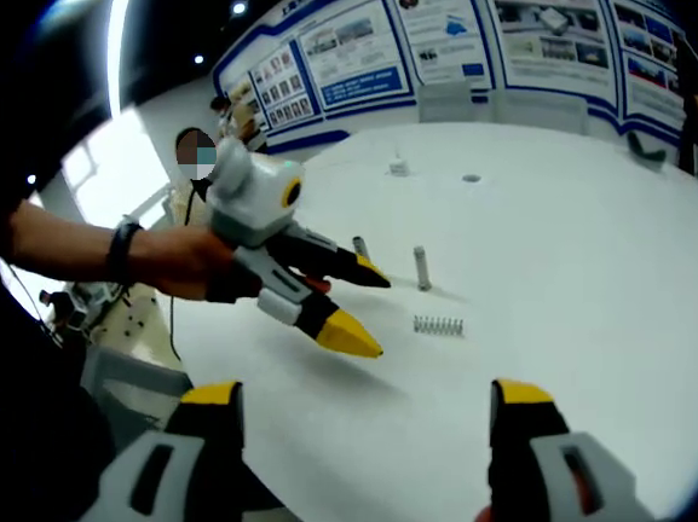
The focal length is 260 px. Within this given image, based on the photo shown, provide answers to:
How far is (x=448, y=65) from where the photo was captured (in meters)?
1.486

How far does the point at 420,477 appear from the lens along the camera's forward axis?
0.139 metres

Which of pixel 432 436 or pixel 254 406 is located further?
pixel 254 406

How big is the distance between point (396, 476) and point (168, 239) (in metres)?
0.274

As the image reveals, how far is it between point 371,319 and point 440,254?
0.431ft

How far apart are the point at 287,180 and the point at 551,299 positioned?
0.289 meters

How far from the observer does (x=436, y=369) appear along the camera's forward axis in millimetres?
211

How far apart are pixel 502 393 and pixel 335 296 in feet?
0.857

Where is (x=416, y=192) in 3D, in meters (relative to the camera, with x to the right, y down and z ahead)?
(0.133, -0.137, 0.480)

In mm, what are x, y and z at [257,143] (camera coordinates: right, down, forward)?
(-960, -1205, 2290)

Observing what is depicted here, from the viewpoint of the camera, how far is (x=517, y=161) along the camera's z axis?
1.570 ft

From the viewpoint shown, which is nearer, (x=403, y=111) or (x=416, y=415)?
(x=416, y=415)

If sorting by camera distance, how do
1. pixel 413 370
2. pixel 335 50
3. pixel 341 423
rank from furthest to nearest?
pixel 335 50
pixel 413 370
pixel 341 423

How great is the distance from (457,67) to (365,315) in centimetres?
215.2

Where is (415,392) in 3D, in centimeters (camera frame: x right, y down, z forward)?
(5.8, 11.8, 20.1)

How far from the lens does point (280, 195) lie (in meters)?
0.180

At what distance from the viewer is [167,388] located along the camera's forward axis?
0.855 ft

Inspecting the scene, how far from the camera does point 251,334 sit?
12.70 inches

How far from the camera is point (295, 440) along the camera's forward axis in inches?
7.63

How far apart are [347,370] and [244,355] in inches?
5.75

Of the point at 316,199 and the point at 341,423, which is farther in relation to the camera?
the point at 316,199

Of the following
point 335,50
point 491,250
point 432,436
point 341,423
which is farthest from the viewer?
point 335,50

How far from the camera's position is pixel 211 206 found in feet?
0.577
